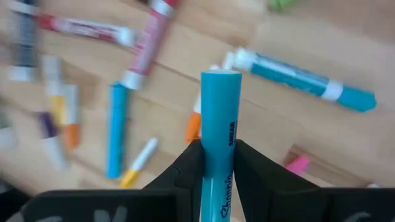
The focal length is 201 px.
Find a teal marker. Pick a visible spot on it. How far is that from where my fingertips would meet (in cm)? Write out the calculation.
Where the fingertips would meet: at (217, 146), depth ≈ 10.9 cm
Teal marker: at (220, 123), depth ≈ 8.8 cm
Forward = object depth - fingertip depth = 8.8 - 10.9 = -2.1 cm
Right of the fingertips ≈ -0.1 cm
Down from the fingertips ≈ -1.3 cm
Straight-line distance = √(forward² + right² + down²) = √((-2.1)² + (-0.1)² + (-1.3)²) = 2.5 cm
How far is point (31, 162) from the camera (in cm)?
31.0
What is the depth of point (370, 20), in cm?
16.1
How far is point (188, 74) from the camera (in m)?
0.211
